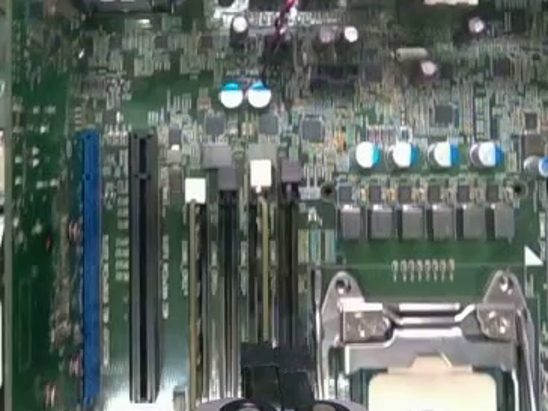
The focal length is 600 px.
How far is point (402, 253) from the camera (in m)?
0.21
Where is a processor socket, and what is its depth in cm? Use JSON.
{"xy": [434, 366], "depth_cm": 19.8}
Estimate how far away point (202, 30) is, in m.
0.21
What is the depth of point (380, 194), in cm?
20.6
